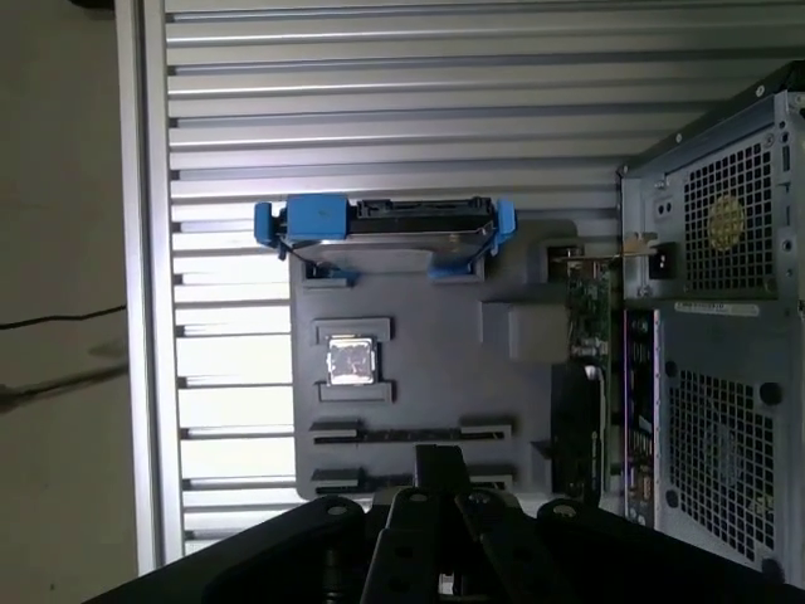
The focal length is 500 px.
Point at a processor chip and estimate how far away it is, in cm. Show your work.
Position in the image: (350, 355)
Edges: (327, 361), (375, 361)
Size in pixels = 375 - 327 = 48 px
Physical size ~ 3.4 cm
Distance = focal length * physical size / size in pixels = 500 * 3.4 / 48 = 35.4 cm
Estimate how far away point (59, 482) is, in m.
1.181
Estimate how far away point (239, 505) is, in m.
0.379
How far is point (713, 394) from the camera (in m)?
0.266
